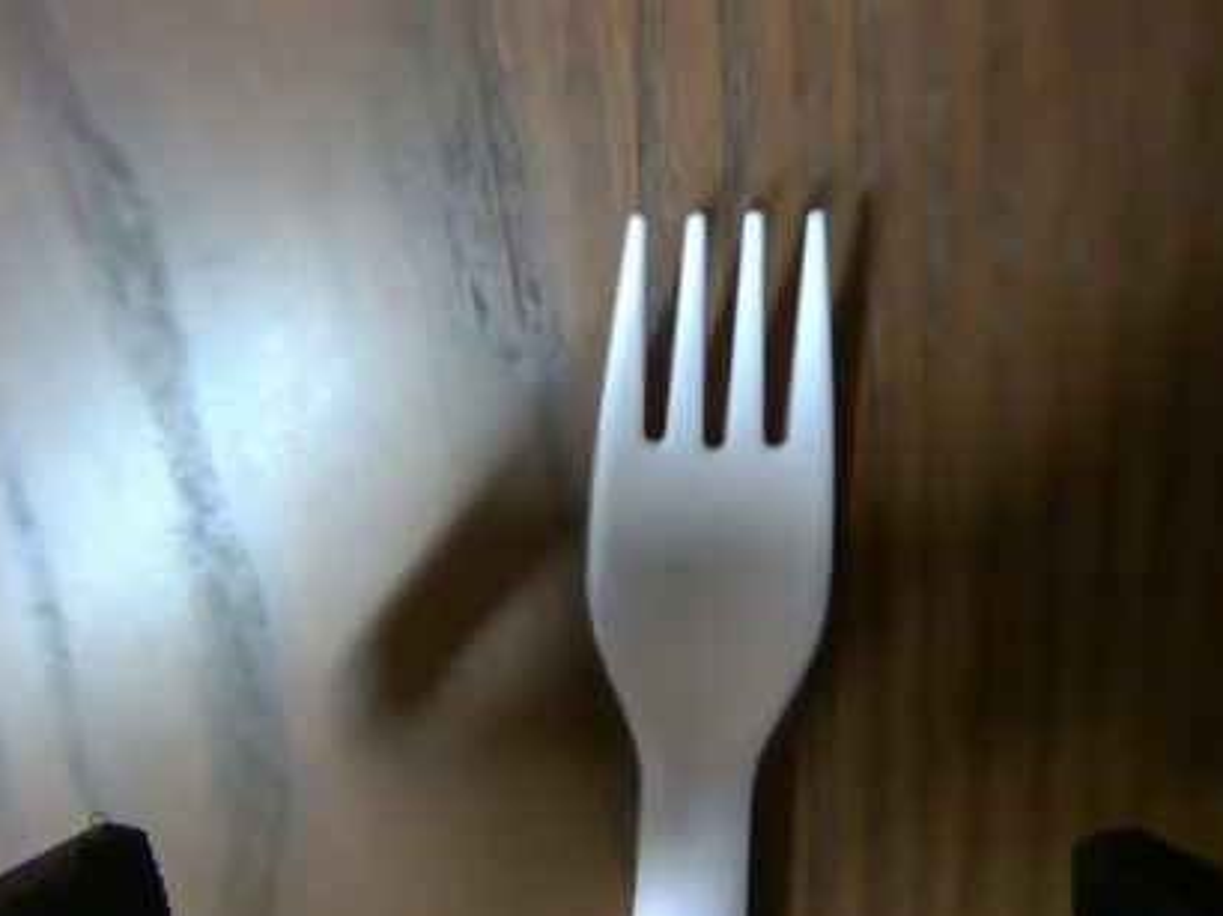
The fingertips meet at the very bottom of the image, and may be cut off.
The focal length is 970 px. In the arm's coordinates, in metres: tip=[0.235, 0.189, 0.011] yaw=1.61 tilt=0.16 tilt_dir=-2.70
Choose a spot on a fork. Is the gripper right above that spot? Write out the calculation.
Fork: at (705, 601)
Where the gripper would land: (605, 750)
Error right in the image: about 0.011 m
Error up in the image: about 0.021 m
Image right, in the arm's axes = (cos(yaw), sin(yaw)) = (cos(1.61), sin(1.61)) = (-0.039, 0.999)
Image up, in the arm's axes = (-sin(yaw), cos(yaw)) = (-0.999, -0.039)
Move = error right * image right + error up * image up = 0.011 * (-0.039, 0.999) + 0.021 * (-0.999, -0.039) = (-0.021, 0.010) m
Goal = tip + move = (0.235, 0.189) + (-0.021, 0.010) = (0.214, 0.199) m
Distance to move = sqrt((-0.021)^2 + 0.010^2) = 0.023 m
Lined up (within 0.02 m)? 0.023 >= 0.02, so no
